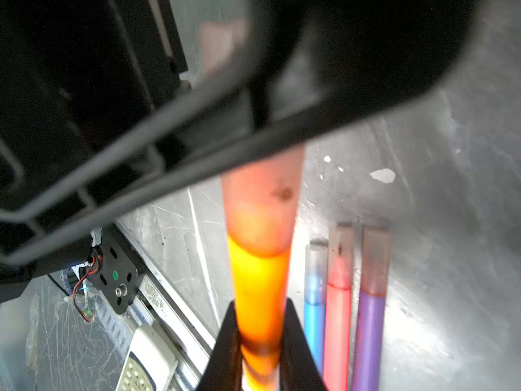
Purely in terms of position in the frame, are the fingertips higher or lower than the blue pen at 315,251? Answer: Lower.
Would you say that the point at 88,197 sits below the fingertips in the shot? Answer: No.
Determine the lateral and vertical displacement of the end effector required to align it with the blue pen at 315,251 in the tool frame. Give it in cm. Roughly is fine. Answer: 4cm to the right; 2cm down.
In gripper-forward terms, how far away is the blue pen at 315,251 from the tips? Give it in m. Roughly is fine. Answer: 0.06m.
